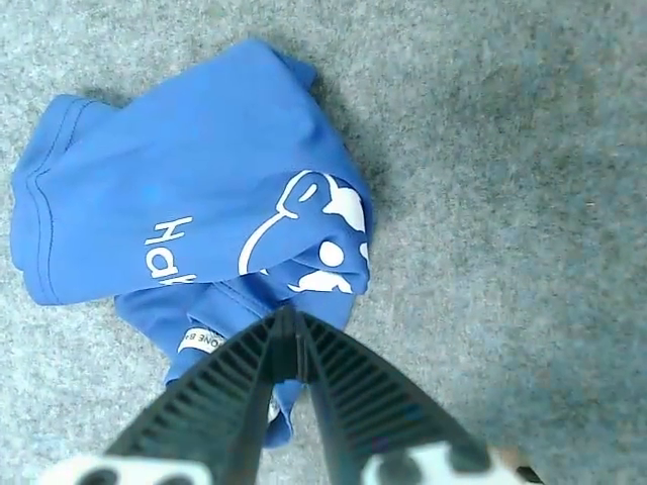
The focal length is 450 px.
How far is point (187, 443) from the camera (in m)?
0.08
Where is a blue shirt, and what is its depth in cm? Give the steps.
Pixel: (193, 193)
Edges: (21, 271), (352, 162)
Size in pixels = √((352 − 21)² + (271 − 162)²) = 348 px
Actual size ≈ 17.1 cm
Depth = focal length × actual size ÷ size in pixels = 450 × 17.1 ÷ 348 = 22.1 cm
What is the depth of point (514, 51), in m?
0.22
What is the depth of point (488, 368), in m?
0.25
